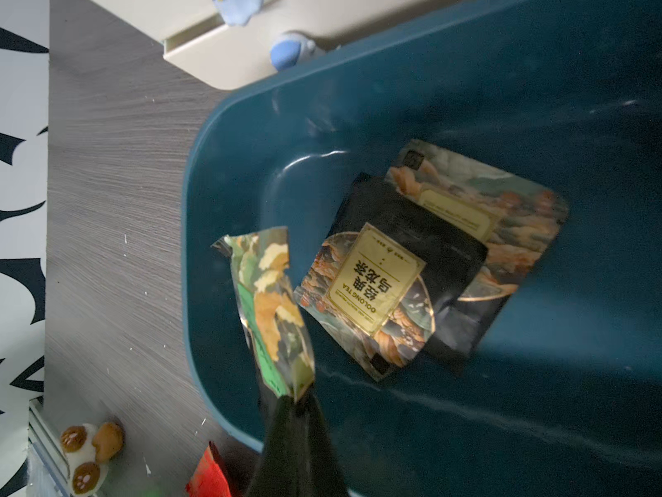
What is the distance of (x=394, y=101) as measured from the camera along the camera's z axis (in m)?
0.128

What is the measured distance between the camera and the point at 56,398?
0.423 meters

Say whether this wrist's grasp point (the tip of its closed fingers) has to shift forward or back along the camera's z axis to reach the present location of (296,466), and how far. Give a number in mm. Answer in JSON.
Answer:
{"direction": "back", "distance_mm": 27}

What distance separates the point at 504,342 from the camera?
0.143 m

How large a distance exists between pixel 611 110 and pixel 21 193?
697mm

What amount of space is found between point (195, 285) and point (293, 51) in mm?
132

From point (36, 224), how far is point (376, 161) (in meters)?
0.610

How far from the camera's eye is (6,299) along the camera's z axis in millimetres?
426

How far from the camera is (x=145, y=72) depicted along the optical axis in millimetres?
272

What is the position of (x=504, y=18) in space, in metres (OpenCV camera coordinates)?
(0.050, -0.062, 0.086)

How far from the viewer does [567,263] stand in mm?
131

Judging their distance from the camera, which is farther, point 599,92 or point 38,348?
point 38,348

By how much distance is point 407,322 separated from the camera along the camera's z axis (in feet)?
0.458

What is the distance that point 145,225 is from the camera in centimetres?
28.1

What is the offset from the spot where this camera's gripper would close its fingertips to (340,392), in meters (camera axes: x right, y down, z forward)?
(0.013, 0.031, 0.076)

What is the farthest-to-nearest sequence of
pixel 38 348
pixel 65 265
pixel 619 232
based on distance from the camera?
pixel 38 348, pixel 65 265, pixel 619 232

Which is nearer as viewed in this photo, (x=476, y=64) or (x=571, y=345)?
(x=476, y=64)

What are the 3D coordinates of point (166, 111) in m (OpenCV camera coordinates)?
(-0.161, -0.124, 0.257)

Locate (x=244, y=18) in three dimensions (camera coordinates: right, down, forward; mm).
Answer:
(-38, -92, 117)

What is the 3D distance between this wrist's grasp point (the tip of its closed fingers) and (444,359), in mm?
77

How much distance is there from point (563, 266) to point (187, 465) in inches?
13.33

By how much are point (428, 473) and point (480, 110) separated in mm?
152

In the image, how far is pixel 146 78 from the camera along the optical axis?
271mm

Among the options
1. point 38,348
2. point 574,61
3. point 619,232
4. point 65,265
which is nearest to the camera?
point 574,61

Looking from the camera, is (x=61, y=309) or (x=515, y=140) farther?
(x=61, y=309)

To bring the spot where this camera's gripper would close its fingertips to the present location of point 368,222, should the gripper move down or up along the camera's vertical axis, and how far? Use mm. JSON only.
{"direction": "up", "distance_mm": 64}

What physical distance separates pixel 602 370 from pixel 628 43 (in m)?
0.113
